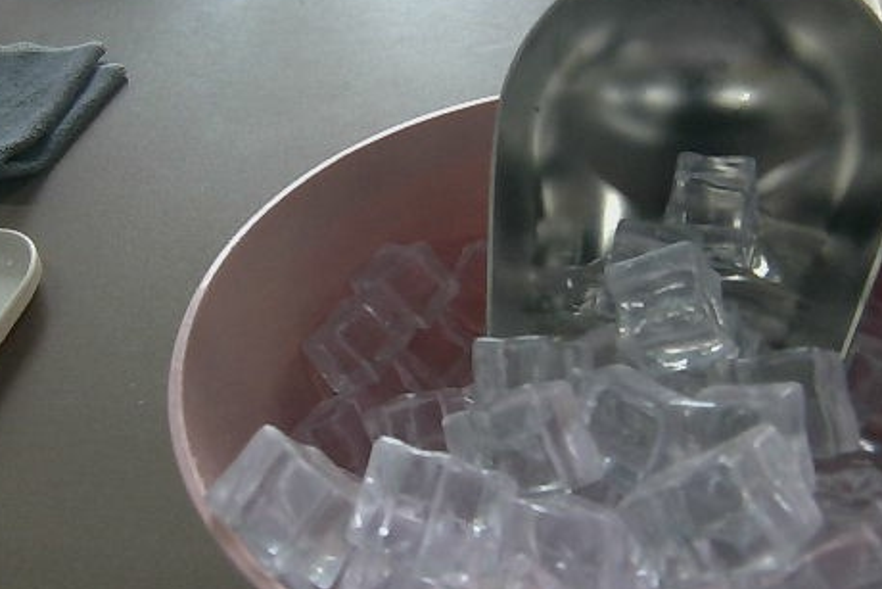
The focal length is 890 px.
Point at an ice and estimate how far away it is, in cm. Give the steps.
Location: (666, 288)
Edges: (654, 251), (684, 368)
Apparent span = √((684 - 654)² + (368 - 251)²) = 121 px
True span ≈ 2.9 cm
Distance = focal length · true span / apparent span = 890 · 2.9 / 121 = 21.3 cm
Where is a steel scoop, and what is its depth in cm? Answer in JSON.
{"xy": [708, 47], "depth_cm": 22.5}
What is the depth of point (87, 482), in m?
0.323
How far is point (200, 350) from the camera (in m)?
0.222
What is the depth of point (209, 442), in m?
0.210
